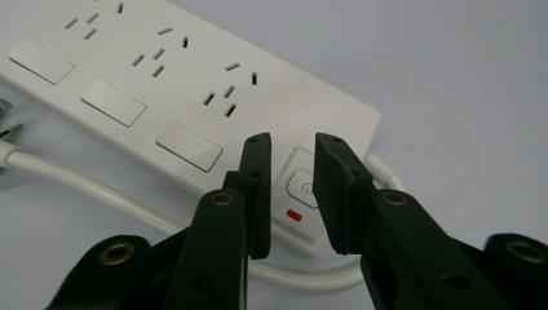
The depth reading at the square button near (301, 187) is 12.8 cm.
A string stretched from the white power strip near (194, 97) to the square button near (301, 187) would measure 7.0 cm.
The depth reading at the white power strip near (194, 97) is 14.2 cm.
